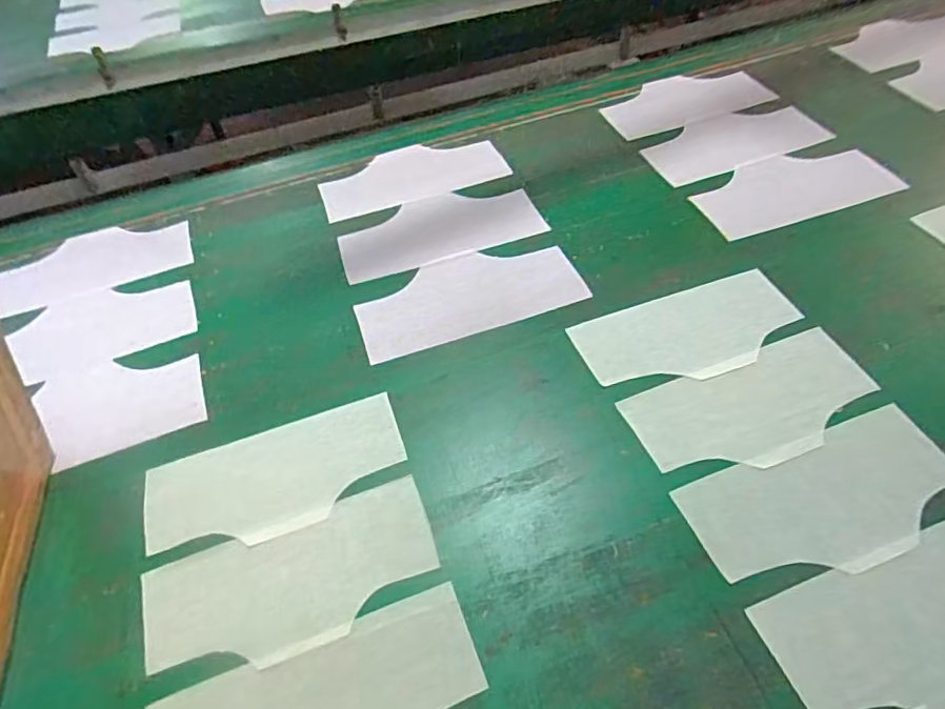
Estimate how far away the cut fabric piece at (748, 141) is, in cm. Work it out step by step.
Edge pixels: (651, 166), (808, 117)
True span ~ 28.0 cm
Span in pixels = sqrt((808 - 651)**2 + (166 - 117)**2) = 164 px
Focal length ~ 600 px
Distance = focal length * true span / span in pixels = 600 * 28.0 / 164 = 102.4 cm
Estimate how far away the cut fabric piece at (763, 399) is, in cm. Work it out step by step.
Edge pixels: (646, 450), (864, 370)
True span ~ 25.9 cm
Span in pixels = sqrt((864 - 646)**2 + (450 - 370)**2) = 232 px
Distance = focal length * true span / span in pixels = 600 * 25.9 / 232 = 67.0 cm
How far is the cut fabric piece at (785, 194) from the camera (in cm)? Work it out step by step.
Edge pixels: (690, 199), (908, 186)
True span ~ 33.5 cm
Span in pixels = sqrt((908 - 690)**2 + (199 - 186)**2) = 218 px
Distance = focal length * true span / span in pixels = 600 * 33.5 / 218 = 92.2 cm
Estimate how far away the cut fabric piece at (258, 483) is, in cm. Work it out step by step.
Edge pixels: (143, 527), (402, 440)
True span ~ 30.0 cm
Span in pixels = sqrt((402 - 143)**2 + (527 - 440)**2) = 273 px
Distance = focal length * true span / span in pixels = 600 * 30.0 / 273 = 65.9 cm
